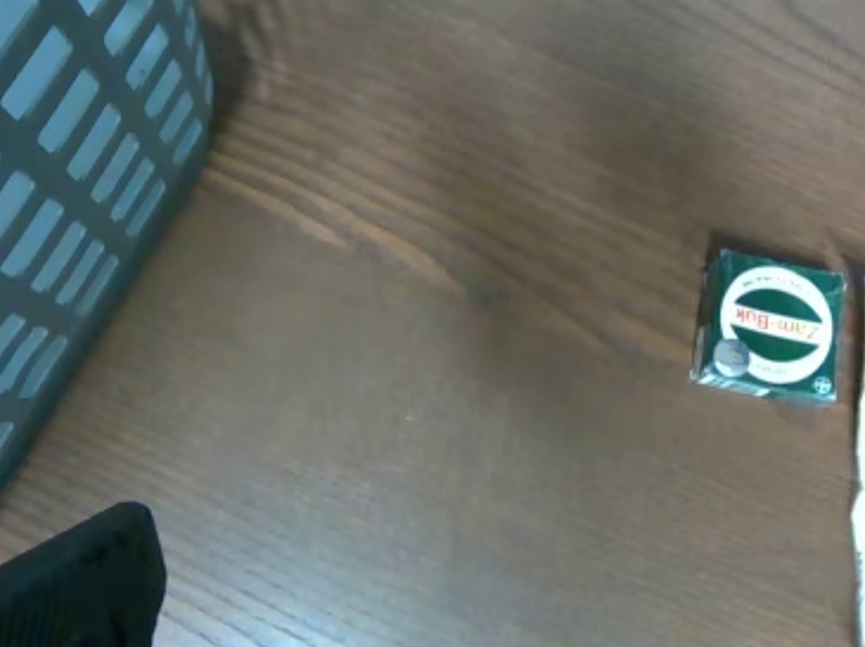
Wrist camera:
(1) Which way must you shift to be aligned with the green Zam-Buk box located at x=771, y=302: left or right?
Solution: Right!
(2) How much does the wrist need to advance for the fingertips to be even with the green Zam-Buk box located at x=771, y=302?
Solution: The green Zam-Buk box located at x=771, y=302 is 10.0 in ahead.
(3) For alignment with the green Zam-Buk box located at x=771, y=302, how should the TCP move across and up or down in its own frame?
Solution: Aligning the claw with the green Zam-Buk box located at x=771, y=302 in gripper coordinates takes 4.6 in right and 3.9 in down.
